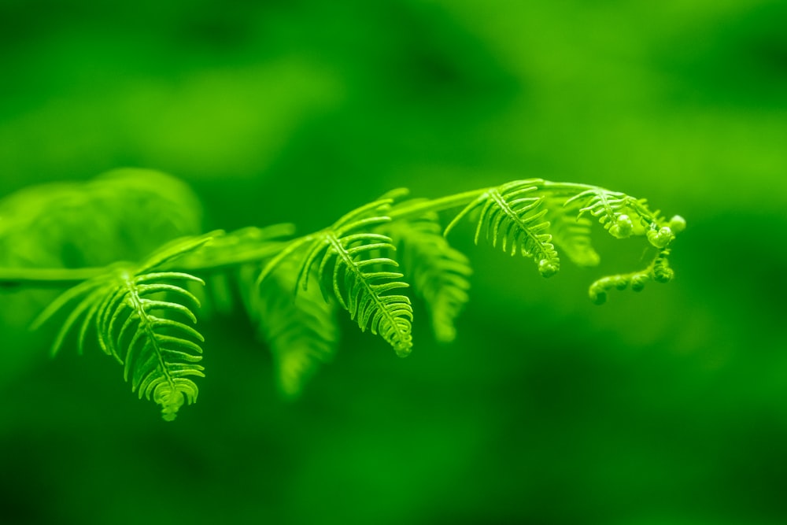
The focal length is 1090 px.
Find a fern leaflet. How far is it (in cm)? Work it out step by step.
Position in the image: (143, 323)
Endpoints: (110, 271), (190, 402)
Size in the image = sqrt((190 - 110)^2 + (402 - 271)^2) = 153 px
Actual size: about 4.0 cm
Distance from the camera = focal length * actual size / size in the image = 1090 * 4.0 / 153 = 28.5 cm
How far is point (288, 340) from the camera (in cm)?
36.2
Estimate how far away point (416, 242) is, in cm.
31.8
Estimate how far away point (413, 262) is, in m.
0.324
